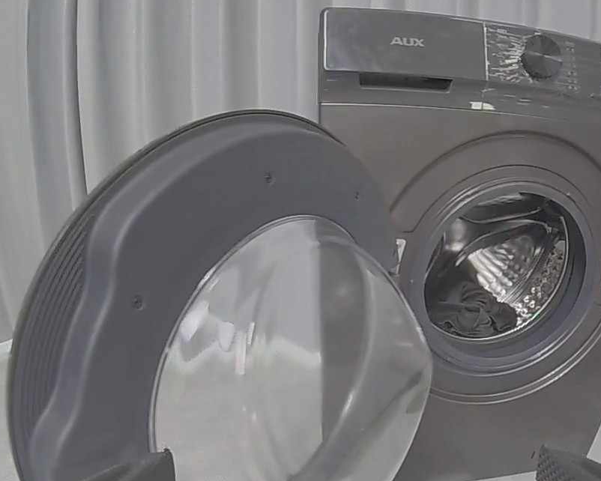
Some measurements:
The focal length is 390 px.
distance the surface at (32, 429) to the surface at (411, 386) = 32.9 cm
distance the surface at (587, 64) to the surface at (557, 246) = 31.4 cm
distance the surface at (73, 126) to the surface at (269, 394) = 101.8 cm
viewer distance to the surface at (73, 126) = 97.0 cm
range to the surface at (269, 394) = 25.8 cm
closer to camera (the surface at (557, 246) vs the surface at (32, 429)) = the surface at (32, 429)
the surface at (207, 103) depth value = 99.4 cm
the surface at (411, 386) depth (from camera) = 36.9 cm
